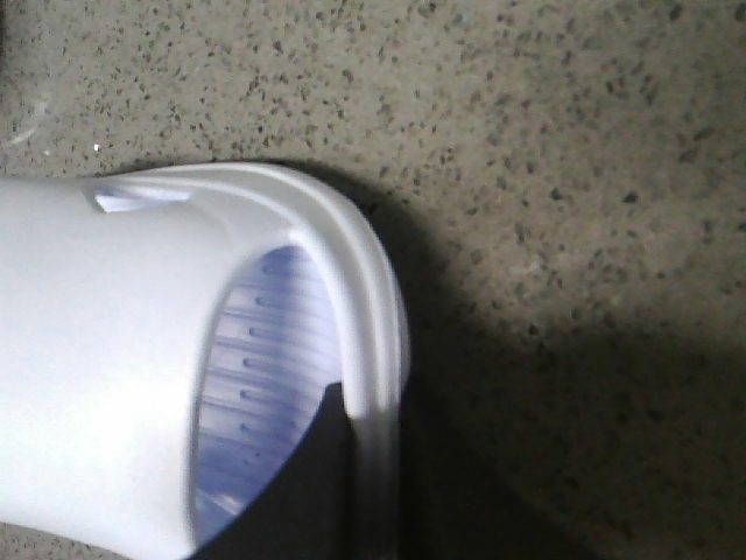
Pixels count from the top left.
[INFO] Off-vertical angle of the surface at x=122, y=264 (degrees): 64
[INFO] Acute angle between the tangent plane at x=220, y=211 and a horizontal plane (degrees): 46
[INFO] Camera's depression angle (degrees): 57
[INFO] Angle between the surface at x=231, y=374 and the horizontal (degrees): 28
